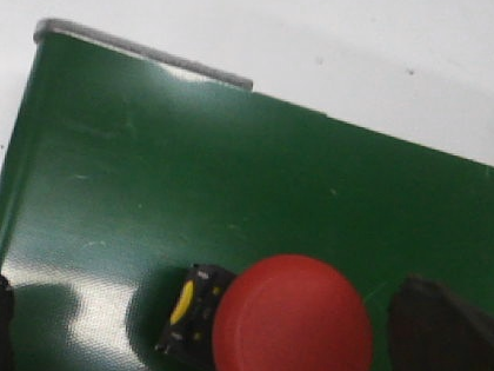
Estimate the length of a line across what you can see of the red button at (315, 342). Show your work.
True span ≈ 3.6 cm
Endpoints: (213, 342), (372, 342)
Span in the image = 372 − 213 = 159 px
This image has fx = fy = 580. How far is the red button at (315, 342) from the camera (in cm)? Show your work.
Depth = focal length × true span / span in the image = 580 × 3.6 / 159 = 13.1 cm
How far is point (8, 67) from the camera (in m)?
0.266
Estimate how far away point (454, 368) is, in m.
0.089
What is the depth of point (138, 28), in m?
0.287
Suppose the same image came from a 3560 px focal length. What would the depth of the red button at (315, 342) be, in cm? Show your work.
Depth = focal length × true span / span in the image = 3560 × 3.6 / 159 = 80.6 cm
